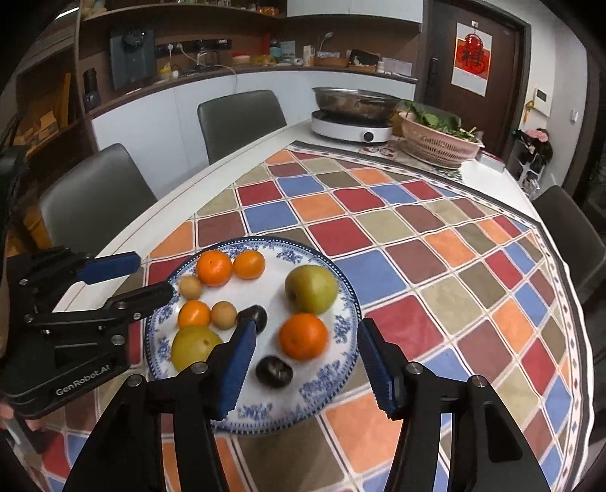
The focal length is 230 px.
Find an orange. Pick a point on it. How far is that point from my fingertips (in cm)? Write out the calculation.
Where the fingertips would meet: pixel (308, 324), depth: about 12.9 cm
Orange: pixel (303, 333), depth: about 17.1 cm
Forward = object depth - fingertip depth = 17.1 - 12.9 = 4.2 cm
Right of the fingertips: about -0.3 cm
Down from the fingertips: about 1.9 cm
Distance = sqrt(forward^2 + right^2 + down^2) = sqrt(4.2^2 + (-0.3)^2 + 1.9^2) = 4.6 cm
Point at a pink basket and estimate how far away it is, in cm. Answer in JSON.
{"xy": [428, 144], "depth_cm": 46.2}
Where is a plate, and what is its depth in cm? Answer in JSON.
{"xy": [264, 409], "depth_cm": 15.3}
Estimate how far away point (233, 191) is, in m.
0.389
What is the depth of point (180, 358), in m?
0.148
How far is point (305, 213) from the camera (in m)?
0.342
